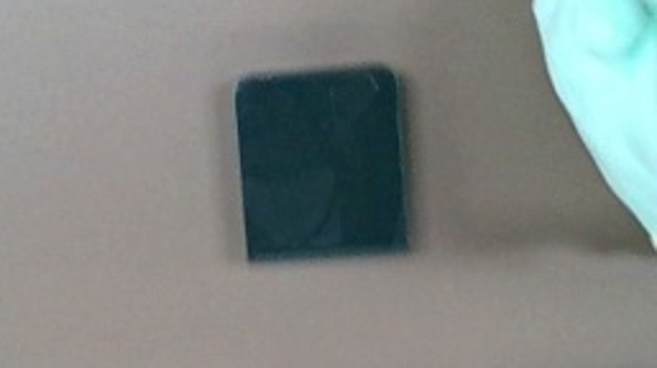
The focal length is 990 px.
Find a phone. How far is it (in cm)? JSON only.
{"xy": [320, 162], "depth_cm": 42.9}
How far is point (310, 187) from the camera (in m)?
0.430
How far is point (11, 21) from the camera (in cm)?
43.6
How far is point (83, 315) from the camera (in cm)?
45.8
